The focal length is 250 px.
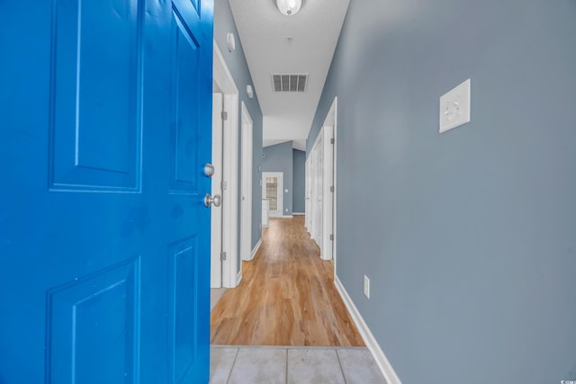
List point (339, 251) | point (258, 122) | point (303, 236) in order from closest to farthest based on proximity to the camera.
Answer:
point (339, 251), point (258, 122), point (303, 236)

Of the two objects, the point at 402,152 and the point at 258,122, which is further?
the point at 258,122

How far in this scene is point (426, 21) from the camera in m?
0.96

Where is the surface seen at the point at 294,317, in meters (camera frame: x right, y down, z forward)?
(0.05, 0.95, 1.89)

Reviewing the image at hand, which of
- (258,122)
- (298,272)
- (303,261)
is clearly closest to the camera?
(298,272)

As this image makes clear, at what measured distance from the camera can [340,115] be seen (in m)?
2.56

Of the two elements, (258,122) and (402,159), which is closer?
(402,159)

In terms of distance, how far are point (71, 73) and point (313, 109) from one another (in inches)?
188

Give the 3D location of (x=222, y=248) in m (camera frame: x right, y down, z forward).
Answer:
(-0.63, 0.55, 2.42)

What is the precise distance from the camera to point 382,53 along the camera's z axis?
1.42 meters

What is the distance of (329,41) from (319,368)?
298cm

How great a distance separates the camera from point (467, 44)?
741 mm

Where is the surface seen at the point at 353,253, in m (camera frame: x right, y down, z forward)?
(0.52, 0.49, 1.99)

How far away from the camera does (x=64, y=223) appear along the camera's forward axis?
451 millimetres

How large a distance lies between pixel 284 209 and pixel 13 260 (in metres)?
10.0

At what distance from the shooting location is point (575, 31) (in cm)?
47

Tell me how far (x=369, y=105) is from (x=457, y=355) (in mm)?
1380

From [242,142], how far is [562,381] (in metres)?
2.94

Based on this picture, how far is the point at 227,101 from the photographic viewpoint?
2.43 m

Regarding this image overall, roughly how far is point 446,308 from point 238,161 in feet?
7.16

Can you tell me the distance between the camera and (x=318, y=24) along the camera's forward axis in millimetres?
2486

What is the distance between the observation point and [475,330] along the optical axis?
2.32ft

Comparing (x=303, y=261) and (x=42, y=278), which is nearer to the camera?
(x=42, y=278)
